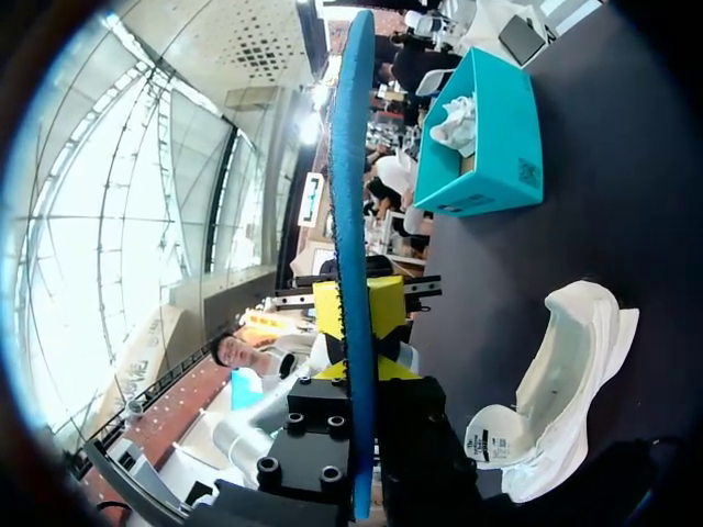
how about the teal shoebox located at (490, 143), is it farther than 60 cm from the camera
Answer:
No
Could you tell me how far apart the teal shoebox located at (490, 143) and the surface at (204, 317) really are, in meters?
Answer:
About 6.197 m
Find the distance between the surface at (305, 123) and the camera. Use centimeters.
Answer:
About 562.3 cm
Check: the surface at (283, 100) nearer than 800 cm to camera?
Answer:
Yes
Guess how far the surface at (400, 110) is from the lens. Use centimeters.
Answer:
About 422.2 cm
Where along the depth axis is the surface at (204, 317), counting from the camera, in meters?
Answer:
About 4.608 m
